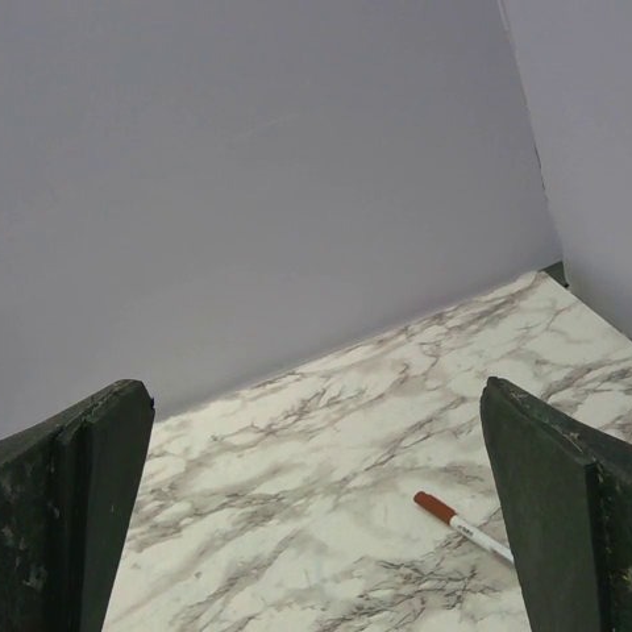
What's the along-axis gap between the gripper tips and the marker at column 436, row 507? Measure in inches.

Roughly 3.9 in.

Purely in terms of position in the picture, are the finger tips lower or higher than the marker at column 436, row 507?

In the picture, the finger tips appear higher than the marker at column 436, row 507.

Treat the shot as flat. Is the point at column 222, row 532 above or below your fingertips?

In the shot, the point at column 222, row 532 is below the fingertips.

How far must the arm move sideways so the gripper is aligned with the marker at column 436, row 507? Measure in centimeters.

8.8 cm right, more or less.

